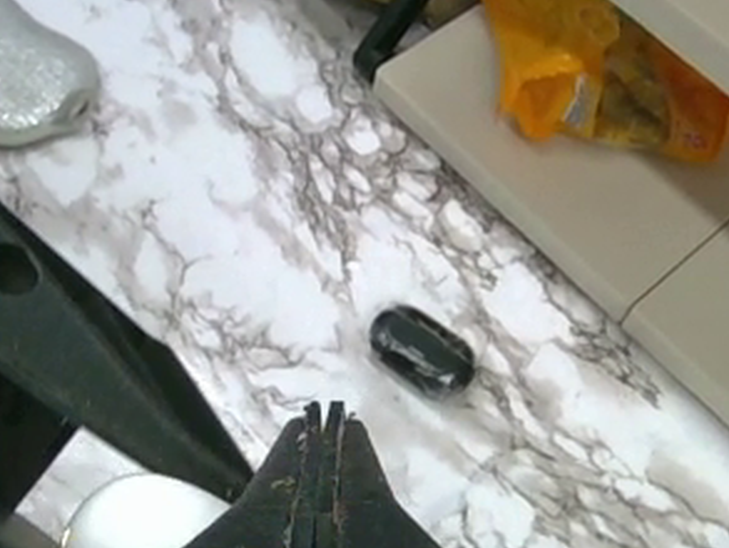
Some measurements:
farther of the small black rounded earbud at (x=424, y=352) and the polished marble-patterned worktop at (x=237, y=128) ... the polished marble-patterned worktop
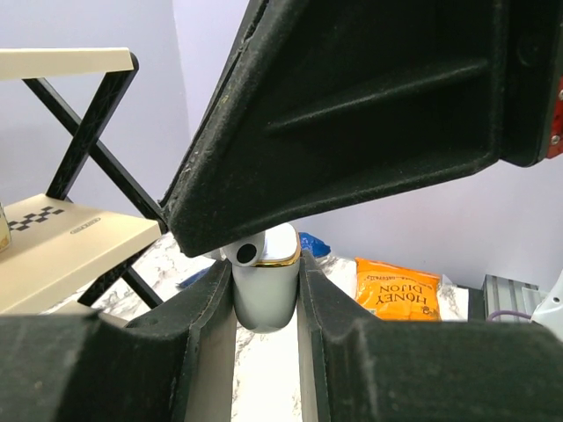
farther of the charging case at (x=264, y=299) and the point at (x=388, y=294) ... the point at (x=388, y=294)
